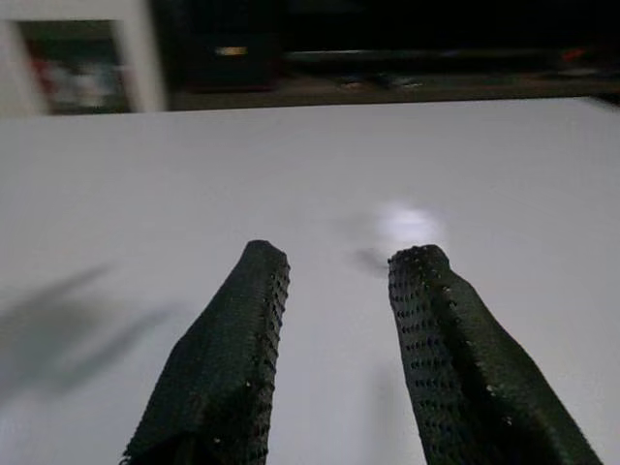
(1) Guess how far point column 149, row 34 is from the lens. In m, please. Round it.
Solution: 0.90 m.
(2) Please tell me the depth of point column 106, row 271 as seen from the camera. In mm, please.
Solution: 304 mm.
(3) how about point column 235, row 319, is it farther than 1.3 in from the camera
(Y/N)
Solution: Y.
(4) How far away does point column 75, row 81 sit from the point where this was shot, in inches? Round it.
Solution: 38 in.
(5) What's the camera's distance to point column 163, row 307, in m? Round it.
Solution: 0.27 m.
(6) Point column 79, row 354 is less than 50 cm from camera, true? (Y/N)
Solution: Y.
